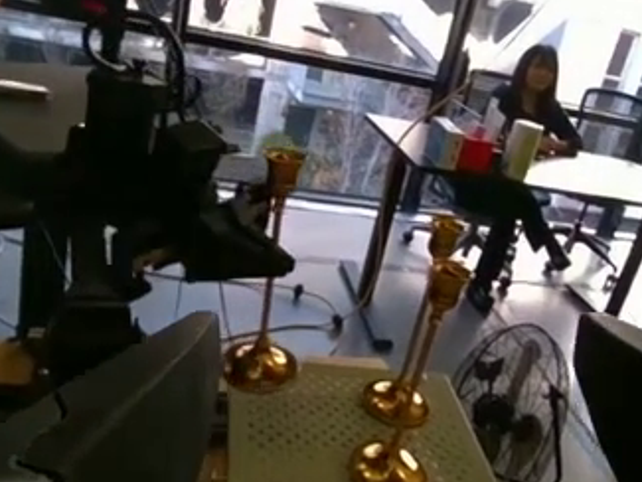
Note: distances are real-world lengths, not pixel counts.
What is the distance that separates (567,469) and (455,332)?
2.921 ft

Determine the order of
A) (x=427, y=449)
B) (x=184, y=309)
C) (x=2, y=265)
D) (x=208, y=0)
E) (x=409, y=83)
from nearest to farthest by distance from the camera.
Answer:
(x=427, y=449), (x=2, y=265), (x=184, y=309), (x=208, y=0), (x=409, y=83)

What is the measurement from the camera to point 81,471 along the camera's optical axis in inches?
2.45

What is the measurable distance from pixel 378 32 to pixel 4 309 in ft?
8.774

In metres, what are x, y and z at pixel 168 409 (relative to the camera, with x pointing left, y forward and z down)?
(0.019, 0.083, 0.022)

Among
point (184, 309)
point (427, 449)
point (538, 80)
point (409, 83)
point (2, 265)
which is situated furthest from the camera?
point (409, 83)

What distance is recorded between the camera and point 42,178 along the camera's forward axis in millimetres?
1077

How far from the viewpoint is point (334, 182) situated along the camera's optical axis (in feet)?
13.499

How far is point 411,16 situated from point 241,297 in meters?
2.121

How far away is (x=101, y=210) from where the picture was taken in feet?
1.806

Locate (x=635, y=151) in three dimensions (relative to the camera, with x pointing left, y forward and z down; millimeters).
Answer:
(-2225, 4406, -636)

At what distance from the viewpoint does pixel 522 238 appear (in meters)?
3.934

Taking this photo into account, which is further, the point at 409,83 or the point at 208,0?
the point at 409,83

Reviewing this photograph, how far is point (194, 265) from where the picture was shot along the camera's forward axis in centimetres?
51.4

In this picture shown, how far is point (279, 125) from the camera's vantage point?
155.11 inches

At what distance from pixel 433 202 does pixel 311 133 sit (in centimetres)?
87.5

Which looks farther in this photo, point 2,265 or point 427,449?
point 2,265

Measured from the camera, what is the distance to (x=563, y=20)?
400.9cm

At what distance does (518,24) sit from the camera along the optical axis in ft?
13.071

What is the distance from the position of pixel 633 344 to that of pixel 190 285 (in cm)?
287.3

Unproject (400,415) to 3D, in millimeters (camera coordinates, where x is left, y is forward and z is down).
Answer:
(-74, 596, 162)

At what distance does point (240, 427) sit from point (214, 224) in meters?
0.178

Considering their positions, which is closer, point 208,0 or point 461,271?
point 461,271
